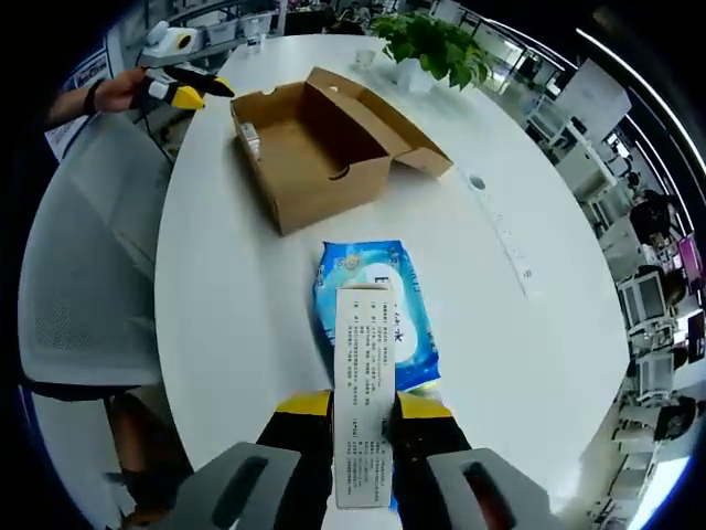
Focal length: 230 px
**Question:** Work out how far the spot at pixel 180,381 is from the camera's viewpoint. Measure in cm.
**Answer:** About 20.0 centimeters from the camera.

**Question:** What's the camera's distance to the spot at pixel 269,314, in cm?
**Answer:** Close to 25.6 centimeters.

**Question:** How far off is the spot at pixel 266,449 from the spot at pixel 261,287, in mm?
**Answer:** About 235 millimeters apart.

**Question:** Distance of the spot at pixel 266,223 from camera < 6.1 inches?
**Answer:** nope

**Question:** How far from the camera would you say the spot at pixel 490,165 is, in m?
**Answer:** About 0.463 meters from the camera.

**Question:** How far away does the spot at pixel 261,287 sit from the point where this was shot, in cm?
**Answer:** Looks like 26.5 centimeters.

